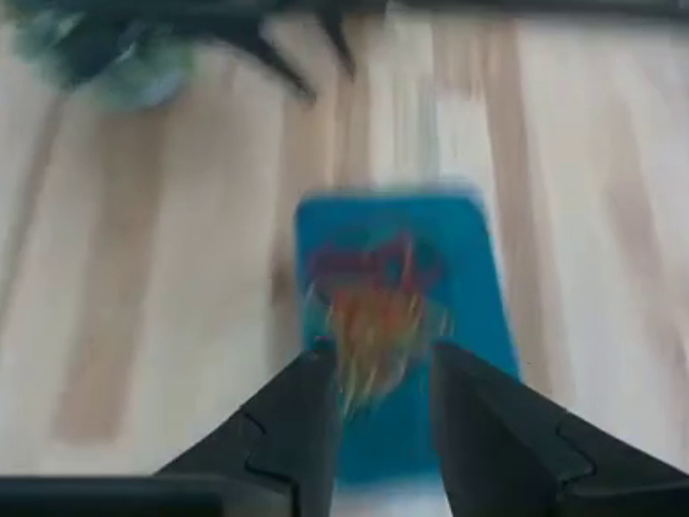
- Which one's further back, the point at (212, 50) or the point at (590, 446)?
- the point at (212, 50)
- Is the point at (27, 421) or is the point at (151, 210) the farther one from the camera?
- the point at (151, 210)
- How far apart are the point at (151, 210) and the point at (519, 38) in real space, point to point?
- 36.8 cm
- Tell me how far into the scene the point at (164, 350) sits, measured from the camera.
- 38.7 cm
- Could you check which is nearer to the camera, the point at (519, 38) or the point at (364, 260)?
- the point at (364, 260)
